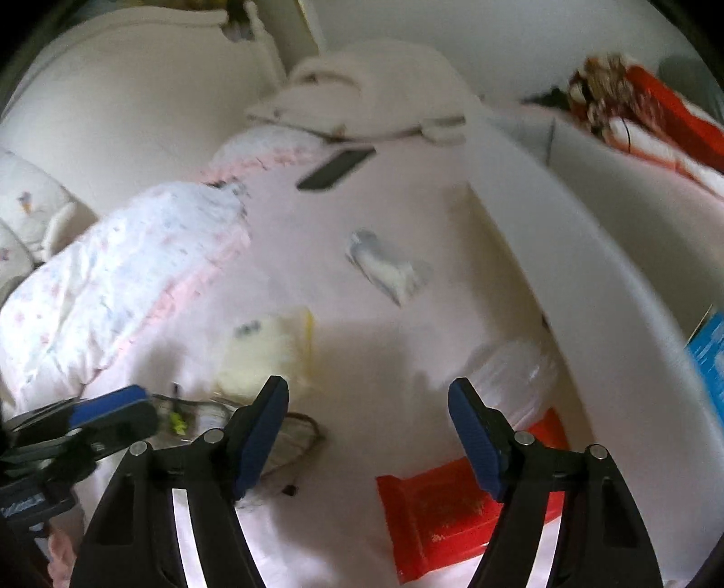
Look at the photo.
**Question:** Does the gap between the lens and the spot at (254, 440) exceed 3.5 centimeters? Reply YES or NO.
**Answer:** YES

**Question:** i need the depth for the spot at (318, 275)
**Answer:** Approximately 27.6 centimeters.

**Question:** What's the depth to the spot at (428, 322)?
**Answer:** Its depth is about 20.4 centimeters.

**Question:** Distance of the spot at (436, 244) from the lens?
**Answer:** Looks like 26.0 centimeters.

**Question:** How far away from the viewer does the spot at (456, 514) sit?
**Answer:** It's about 11.0 centimeters away.

